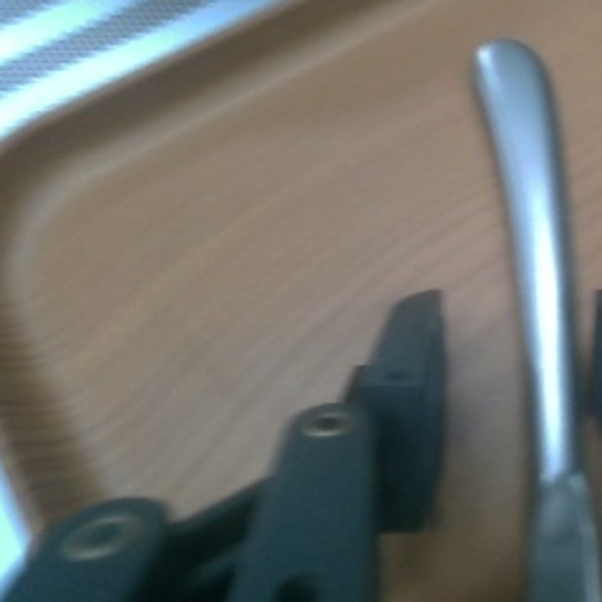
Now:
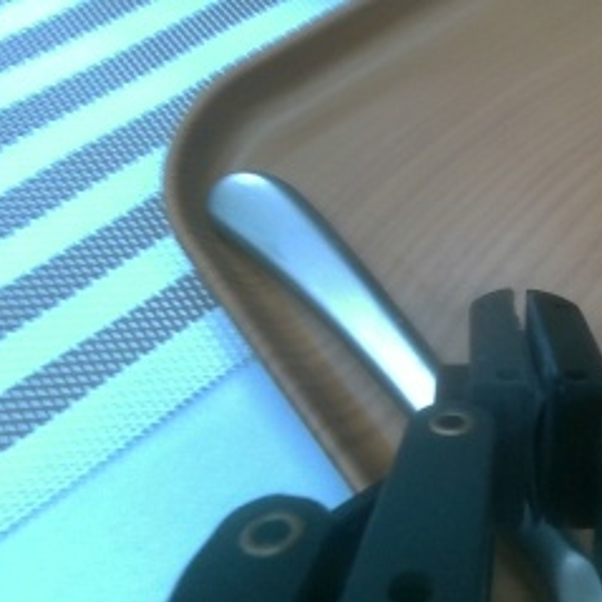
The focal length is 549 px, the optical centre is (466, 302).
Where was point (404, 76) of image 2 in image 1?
[239, 130]
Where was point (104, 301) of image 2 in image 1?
out of view
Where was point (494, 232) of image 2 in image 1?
[305, 308]
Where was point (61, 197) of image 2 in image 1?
out of view
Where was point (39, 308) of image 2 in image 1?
out of view
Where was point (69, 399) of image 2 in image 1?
out of view
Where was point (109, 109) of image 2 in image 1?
out of view
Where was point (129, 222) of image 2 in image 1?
out of view
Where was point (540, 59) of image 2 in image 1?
[388, 117]
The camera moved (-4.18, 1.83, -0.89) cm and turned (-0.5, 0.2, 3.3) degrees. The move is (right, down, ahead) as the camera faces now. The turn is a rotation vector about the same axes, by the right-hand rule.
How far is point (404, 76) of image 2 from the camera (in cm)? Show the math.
In image 1: (239, 130)
Lens distortion: small
Without the rotation = (239, 130) rotated by (0.5, -0.2, -3.3) degrees = (226, 138)
Shift in x = 226 − 404 = -178 px
Pixels from centre = 226 − 466 = -240 px
Depth = (focal length × move right − pixels from centre × move ahead) ÷ shift = (549 × (-4.18) − (-240) × (-0.89)) ÷ (-178) = (-2294.82 − 213.6) ÷ (-178) = -2508.42 ÷ (-178) = 14.1 cm
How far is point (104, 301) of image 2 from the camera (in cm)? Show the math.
In image 1: out of view, so can't triangulate
Estimated depth ≈ 12.2 cm
